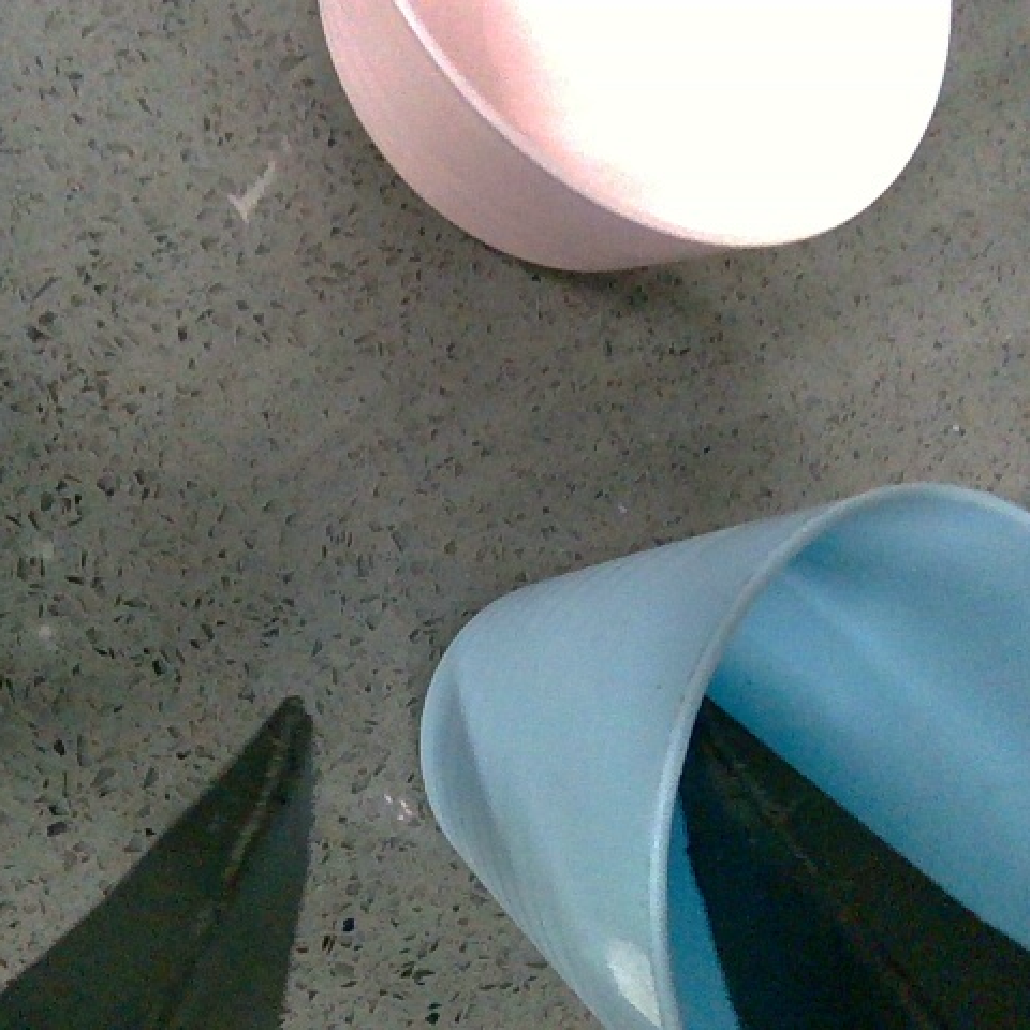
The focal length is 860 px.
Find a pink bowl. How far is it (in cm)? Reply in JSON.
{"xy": [640, 129], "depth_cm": 17.9}
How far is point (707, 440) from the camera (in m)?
0.184
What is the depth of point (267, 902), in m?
0.075
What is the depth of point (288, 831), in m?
0.080
